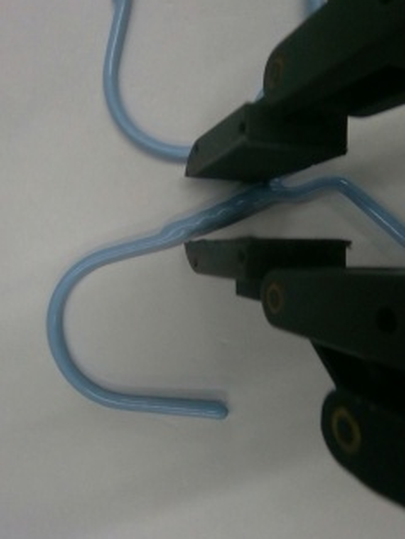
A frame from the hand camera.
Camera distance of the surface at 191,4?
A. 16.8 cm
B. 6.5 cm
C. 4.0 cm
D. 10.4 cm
D
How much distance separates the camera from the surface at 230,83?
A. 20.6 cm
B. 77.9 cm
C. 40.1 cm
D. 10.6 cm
D
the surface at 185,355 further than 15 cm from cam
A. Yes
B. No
B
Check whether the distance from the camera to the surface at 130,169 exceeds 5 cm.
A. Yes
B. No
A
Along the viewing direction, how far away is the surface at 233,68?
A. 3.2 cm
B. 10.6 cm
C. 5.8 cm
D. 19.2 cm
B
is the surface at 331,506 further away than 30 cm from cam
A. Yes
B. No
B
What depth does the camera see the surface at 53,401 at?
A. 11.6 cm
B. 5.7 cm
A
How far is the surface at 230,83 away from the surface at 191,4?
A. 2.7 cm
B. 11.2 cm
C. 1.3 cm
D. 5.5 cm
A
